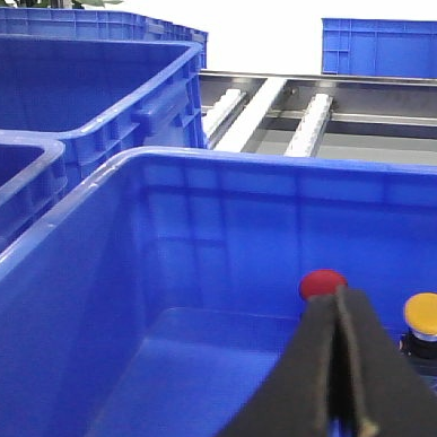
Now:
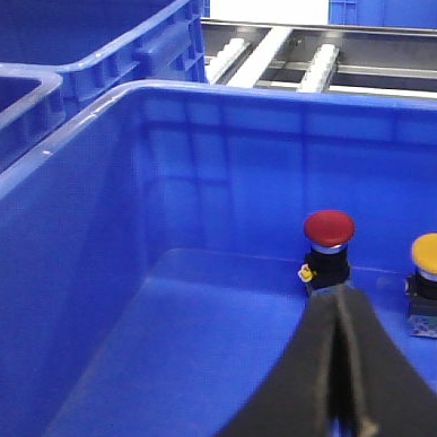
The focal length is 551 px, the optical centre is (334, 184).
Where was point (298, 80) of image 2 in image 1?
[293, 129]
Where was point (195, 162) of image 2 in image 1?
[193, 223]
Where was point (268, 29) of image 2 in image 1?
[263, 80]
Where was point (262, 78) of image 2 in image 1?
[259, 127]
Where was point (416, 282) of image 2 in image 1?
[409, 342]
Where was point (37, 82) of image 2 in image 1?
[40, 150]
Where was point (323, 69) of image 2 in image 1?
[317, 118]
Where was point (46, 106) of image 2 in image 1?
[49, 173]
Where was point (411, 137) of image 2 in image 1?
[402, 199]
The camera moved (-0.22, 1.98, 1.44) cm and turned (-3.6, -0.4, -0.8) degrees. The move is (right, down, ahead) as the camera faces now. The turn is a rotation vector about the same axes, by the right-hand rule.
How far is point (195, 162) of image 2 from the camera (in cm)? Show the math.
Match in image 1: (193, 223)
Lens distortion: small
Without the rotation = (193, 223) rotated by (3.6, 0.4, 0.8) degrees = (197, 186)
Disparity in y = 186 - 162 = 24 px
Pixels from centre = 186 - 184 = 2 px
Depth = (focal length * move down - pixels from centre * move ahead) / disparity = (551 * 1.98 - 2 * 1.44) / 24 = (1090.98 - 2.88) / 24 = 1088.1 / 24 = 45.3 cm
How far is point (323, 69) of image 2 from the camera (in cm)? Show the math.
Match in image 1: (317, 118)
Lens distortion: small
Without the rotation = (317, 118) rotated by (3.6, 0.4, 0.8) degrees = (322, 82)
Disparity in y = 82 - 69 = 13 px
Pixels from centre = 82 - 184 = -102 px
Depth = (focal length * move down - pixels from centre * move ahead) / disparity = (551 * 1.98 - (-102) * 1.44) / 13 = (1090.98 - (-146.88)) / 13 = 1237.86 / 13 = 95.2 cm
